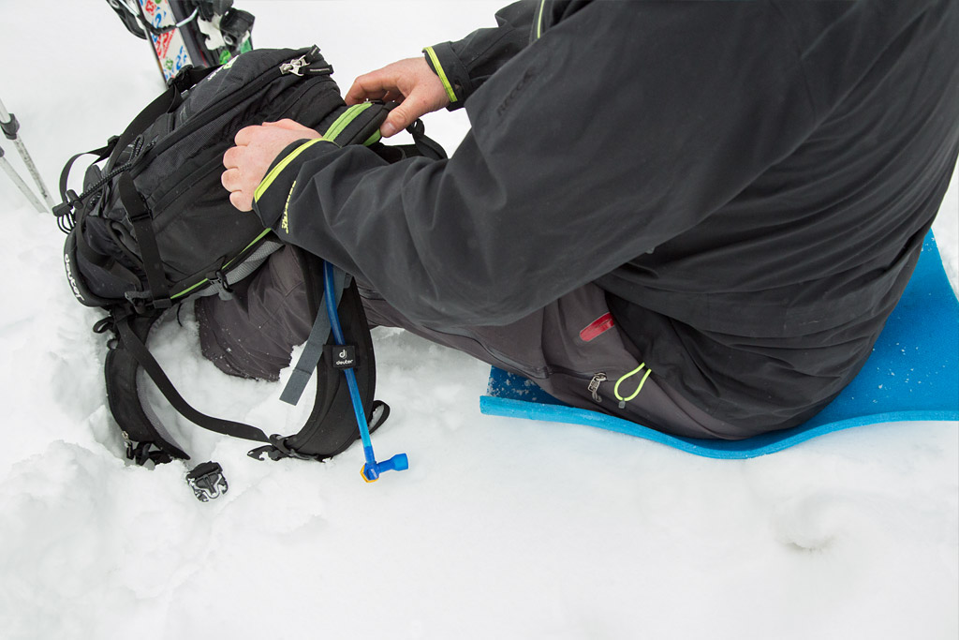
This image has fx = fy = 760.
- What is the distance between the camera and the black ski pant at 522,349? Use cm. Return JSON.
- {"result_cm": 85.6}
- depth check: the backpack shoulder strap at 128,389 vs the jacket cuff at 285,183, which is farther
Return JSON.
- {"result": "backpack shoulder strap"}
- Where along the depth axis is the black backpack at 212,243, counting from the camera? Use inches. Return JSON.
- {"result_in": 35.3}
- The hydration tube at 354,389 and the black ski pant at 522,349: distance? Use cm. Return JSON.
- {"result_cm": 20.5}
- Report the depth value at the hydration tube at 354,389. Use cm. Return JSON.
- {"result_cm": 89.8}
